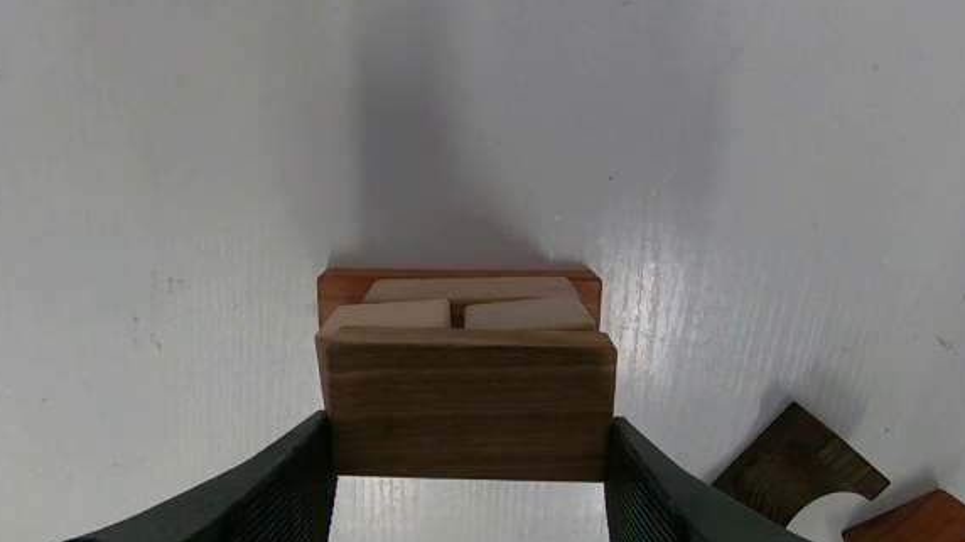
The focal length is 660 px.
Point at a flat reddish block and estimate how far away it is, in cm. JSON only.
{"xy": [348, 287], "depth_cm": 20.5}
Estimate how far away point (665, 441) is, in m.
0.24
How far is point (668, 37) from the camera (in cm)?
20.1
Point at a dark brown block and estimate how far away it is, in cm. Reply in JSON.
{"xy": [466, 392], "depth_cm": 13.4}
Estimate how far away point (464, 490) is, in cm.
24.3
